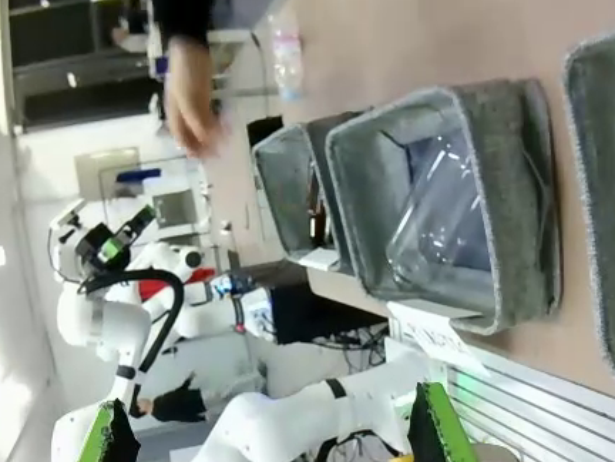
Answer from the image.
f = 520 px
Give me the range from the camera to point <558, 439>.
Answer: 0.641m.
Give me the range from the camera to point <84, 156>.
Answer: 5.821m.
Give me the range from the camera to point <597, 250>.
Answer: 0.304m.
Give me the range from the camera to point <598, 87>.
Answer: 0.297m.
Give me the range from the camera to point <218, 220>.
Answer: 2.819m.
